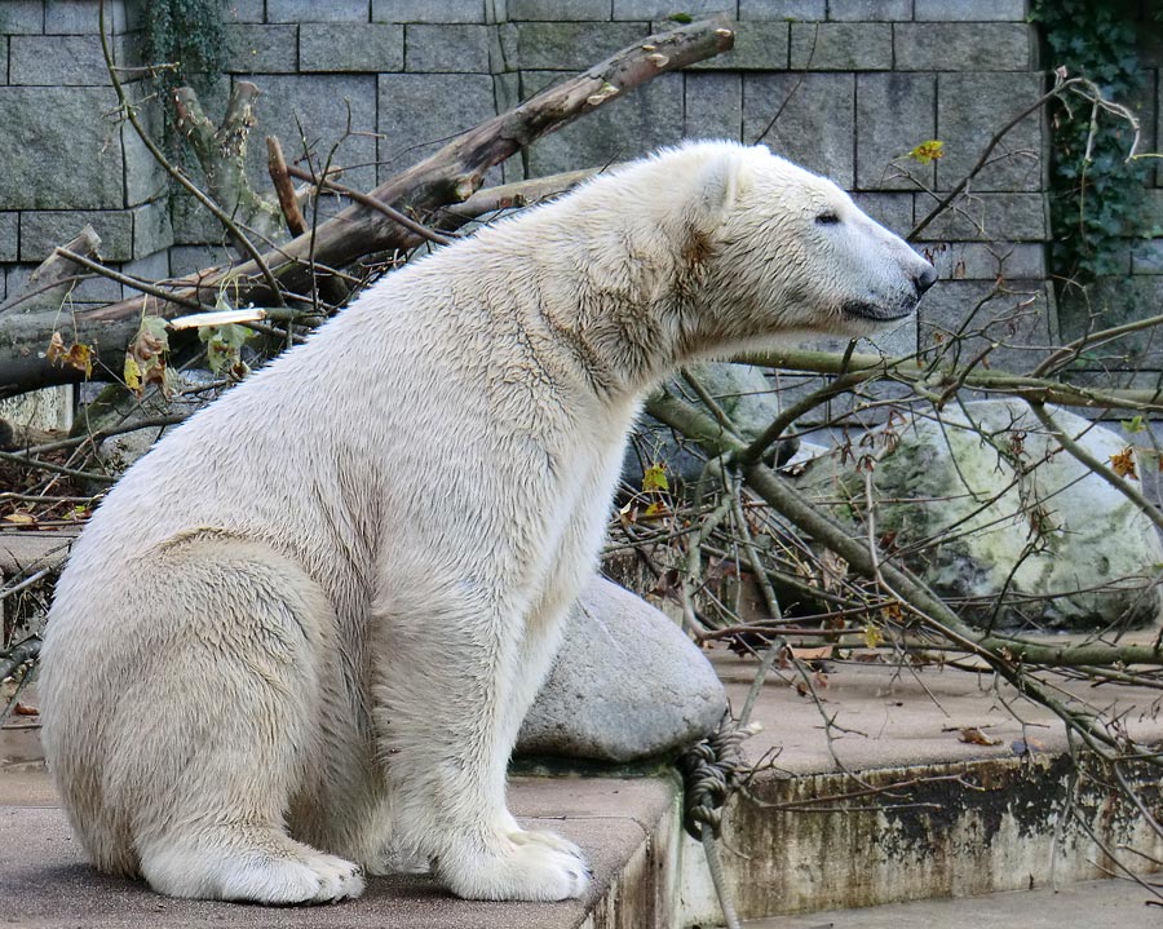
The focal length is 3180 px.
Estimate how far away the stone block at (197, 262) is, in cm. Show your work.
Opposite edges: (169, 262), (226, 257)
Real span ~ 34.0 cm
Span in pixels = sqrt((226 - 169)**2 + (262 - 257)**2) = 57 px
Depth = focal length * real span / span in pixels = 3180 * 34.0 / 57 = 1896.8 cm
